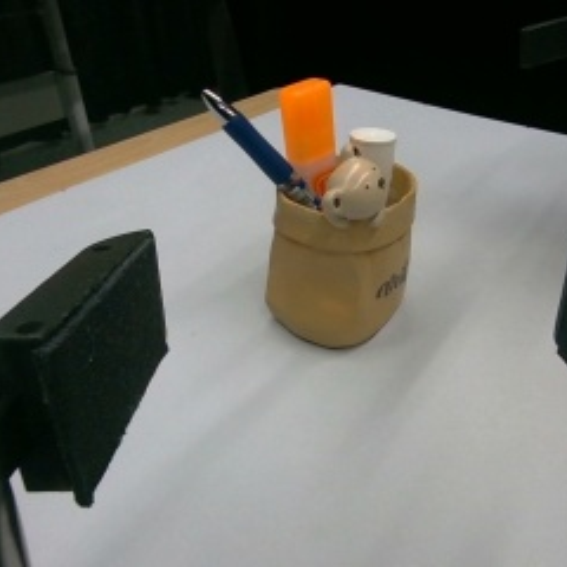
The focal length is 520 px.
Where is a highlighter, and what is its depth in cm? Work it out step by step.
Location: (303, 98)
Edge pixels: (304, 81), (312, 187)
Apparent size = sqrt((312 - 304)^2 + (187 - 81)^2) = 106 px
Physical size ≈ 5.1 cm
Distance from the camera = focal length * physical size / apparent size = 520 * 5.1 / 106 = 25.0 cm
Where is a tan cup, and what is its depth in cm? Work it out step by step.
Location: (336, 265)
Edge pixels: (273, 246), (407, 261)
Apparent size = sqrt((407 - 273)^2 + (261 - 246)^2) = 135 px
Physical size ≈ 7.0 cm
Distance from the camera = focal length * physical size / apparent size = 520 * 7.0 / 135 = 27.0 cm
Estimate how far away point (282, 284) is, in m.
0.269
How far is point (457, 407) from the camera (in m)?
0.247
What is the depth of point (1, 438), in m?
0.065
